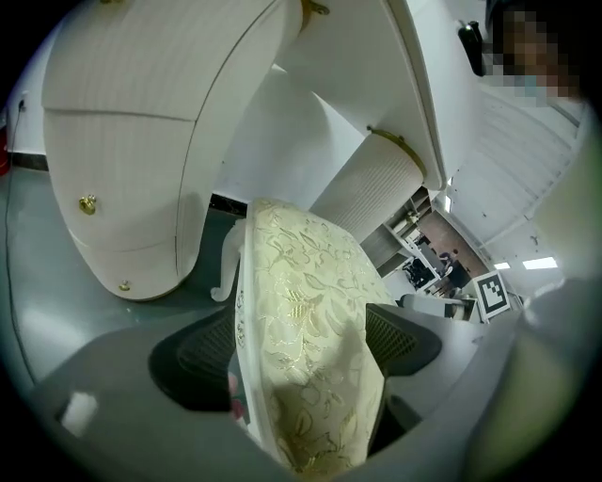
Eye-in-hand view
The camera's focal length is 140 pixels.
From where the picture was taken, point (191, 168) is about 18 cm away.
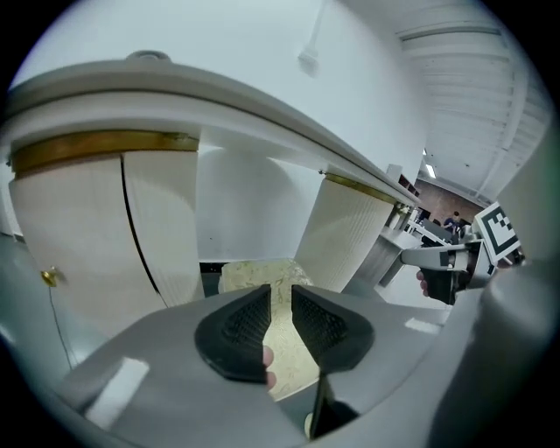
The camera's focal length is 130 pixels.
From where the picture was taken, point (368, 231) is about 38 cm away.
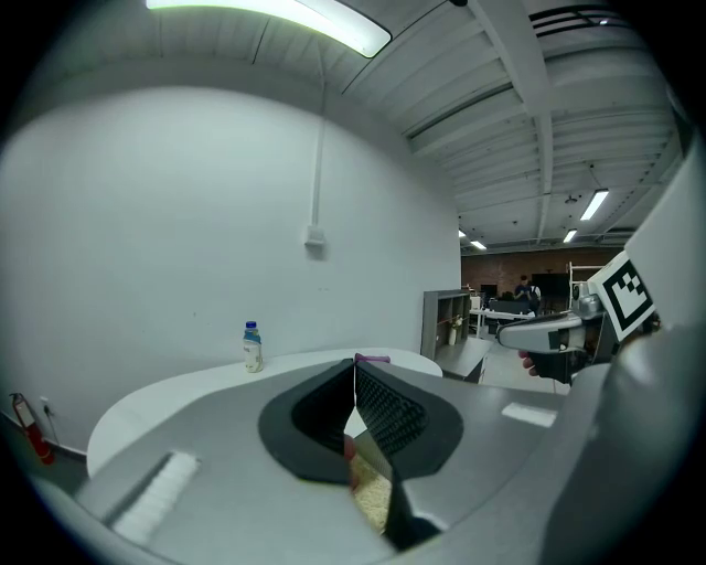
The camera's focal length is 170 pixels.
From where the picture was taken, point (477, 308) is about 321 cm away.
